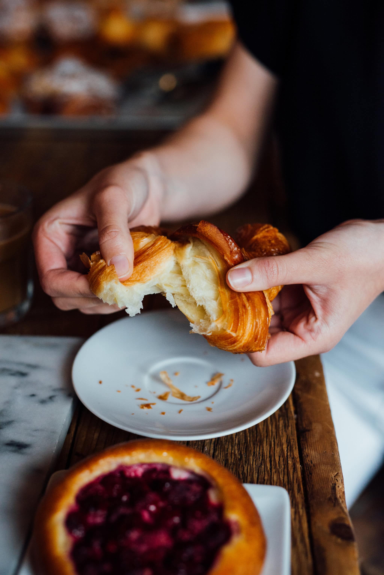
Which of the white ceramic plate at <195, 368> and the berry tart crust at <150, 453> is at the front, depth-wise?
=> berry tart crust
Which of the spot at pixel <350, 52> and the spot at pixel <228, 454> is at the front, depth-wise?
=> spot at pixel <228, 454>
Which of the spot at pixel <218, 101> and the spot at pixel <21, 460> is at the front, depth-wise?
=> spot at pixel <21, 460>
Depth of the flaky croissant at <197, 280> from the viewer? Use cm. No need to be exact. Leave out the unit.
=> 51
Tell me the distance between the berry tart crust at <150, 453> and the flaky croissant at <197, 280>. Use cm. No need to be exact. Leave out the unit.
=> 13
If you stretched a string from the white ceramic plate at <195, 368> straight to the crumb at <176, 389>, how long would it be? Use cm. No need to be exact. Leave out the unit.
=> 3
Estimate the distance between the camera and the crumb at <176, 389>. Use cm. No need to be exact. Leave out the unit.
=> 53
